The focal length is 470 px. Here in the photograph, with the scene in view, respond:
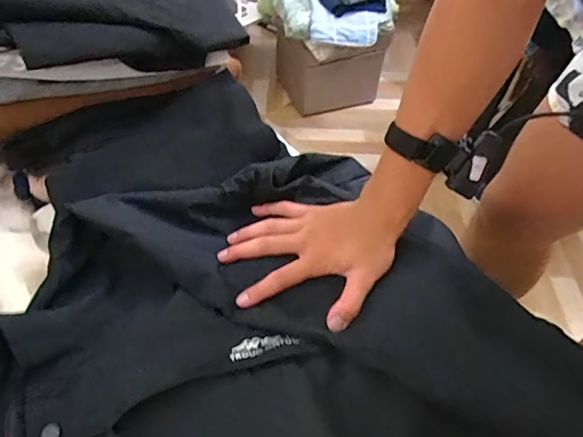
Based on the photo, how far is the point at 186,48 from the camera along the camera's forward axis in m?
0.618

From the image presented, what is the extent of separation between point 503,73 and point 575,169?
0.906 ft

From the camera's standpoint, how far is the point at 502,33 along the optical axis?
0.409 metres

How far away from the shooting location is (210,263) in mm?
527

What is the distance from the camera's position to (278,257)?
20.69 inches

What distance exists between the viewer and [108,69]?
60.1 centimetres

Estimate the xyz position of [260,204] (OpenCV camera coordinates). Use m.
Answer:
(-0.040, -0.017, 0.574)

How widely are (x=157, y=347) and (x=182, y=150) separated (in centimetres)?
25.8

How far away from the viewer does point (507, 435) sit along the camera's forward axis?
48.0 centimetres

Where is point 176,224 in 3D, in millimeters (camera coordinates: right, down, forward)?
(-135, 7, 534)

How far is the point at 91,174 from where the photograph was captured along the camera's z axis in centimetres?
57.4

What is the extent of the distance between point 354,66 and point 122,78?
118.8cm

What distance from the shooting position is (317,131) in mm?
1681

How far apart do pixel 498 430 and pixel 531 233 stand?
30.3 centimetres

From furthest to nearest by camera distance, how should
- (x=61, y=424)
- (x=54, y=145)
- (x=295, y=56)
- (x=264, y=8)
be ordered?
(x=264, y=8) → (x=295, y=56) → (x=54, y=145) → (x=61, y=424)

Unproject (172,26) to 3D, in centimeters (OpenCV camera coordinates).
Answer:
(-16.1, -26.0, 59.9)

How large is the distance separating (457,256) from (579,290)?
3.034 feet

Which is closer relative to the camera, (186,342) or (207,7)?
(186,342)

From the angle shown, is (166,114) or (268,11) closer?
(166,114)

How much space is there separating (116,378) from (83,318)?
0.245ft

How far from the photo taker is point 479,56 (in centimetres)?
42.0

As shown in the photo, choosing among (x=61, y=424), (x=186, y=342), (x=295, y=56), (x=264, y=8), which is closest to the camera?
(x=61, y=424)

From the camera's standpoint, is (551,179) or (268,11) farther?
(268,11)
